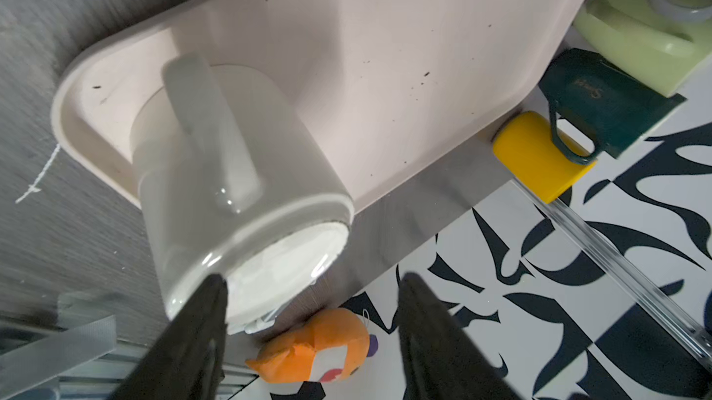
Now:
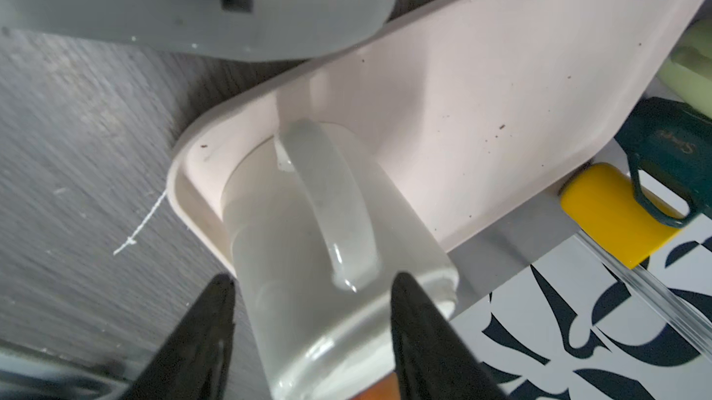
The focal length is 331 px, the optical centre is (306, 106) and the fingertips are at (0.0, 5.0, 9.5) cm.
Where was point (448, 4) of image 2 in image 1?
out of view
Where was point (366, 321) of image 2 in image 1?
[251, 237]
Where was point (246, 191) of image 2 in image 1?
[152, 134]
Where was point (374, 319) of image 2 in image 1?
[259, 235]
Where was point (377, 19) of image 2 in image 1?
out of view
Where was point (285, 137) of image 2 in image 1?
[165, 73]
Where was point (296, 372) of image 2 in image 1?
[182, 290]
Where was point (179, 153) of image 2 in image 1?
[58, 92]
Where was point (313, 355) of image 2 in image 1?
[201, 269]
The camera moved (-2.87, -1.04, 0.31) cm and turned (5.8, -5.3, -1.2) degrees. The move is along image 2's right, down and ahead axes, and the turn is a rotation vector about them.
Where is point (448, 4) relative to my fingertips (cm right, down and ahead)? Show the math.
Match in image 1: out of view, so can't triangulate
Depth ≈ 14.3 cm
Right of the camera ≈ 6.1 cm
Down from the camera ≈ -4.2 cm
Offset = (right, down, depth) − fingertips = (6.1, -4.2, 14.3) − (0.0, 5.0, 9.5) = (6.1, -9.2, 4.8) cm
Is that point where the fingertips would close? no
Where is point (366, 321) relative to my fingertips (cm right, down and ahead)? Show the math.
Match in image 1: (251, 237)
Lens distortion: small
With the camera's turn undone = (251, 237) rotated by (-5.8, 5.3, 1.2) degrees = (277, 275)
Disparity in x = 277 − 366 = -89 px
Pixels from centre = 277 − 306 = -29 px
Depth = (focal length × move right − pixels from centre × move ahead) / disparity = (331 × (-2.87) − (-29) × 0.31) / (-89) = (-949.97 − (-8.99)) / (-89) = -940.98 / (-89) = 10.6 cm
Right of the camera ≈ 1.9 cm
Down from the camera ≈ 6.5 cm
Offset = (right, down, depth) − fingertips = (1.9, 6.5, 10.6) − (0.0, 5.0, 9.5) = (1.9, 1.5, 1.1) cm
Is that point where the fingertips would close? maybe
